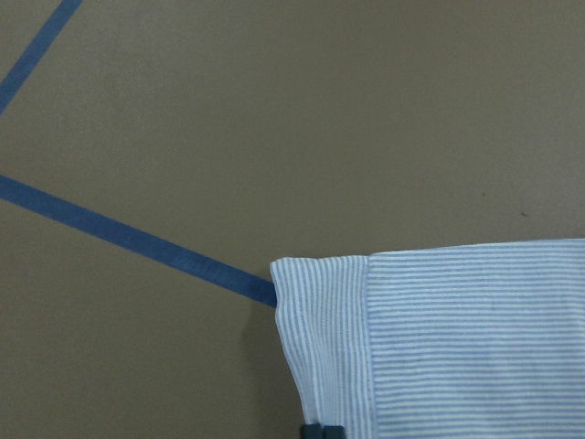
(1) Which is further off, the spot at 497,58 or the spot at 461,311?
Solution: The spot at 497,58.
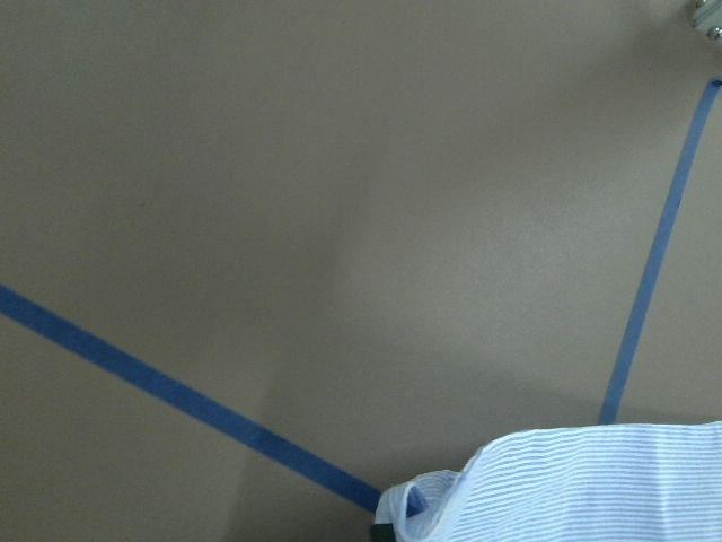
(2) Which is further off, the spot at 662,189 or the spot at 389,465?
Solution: The spot at 662,189.
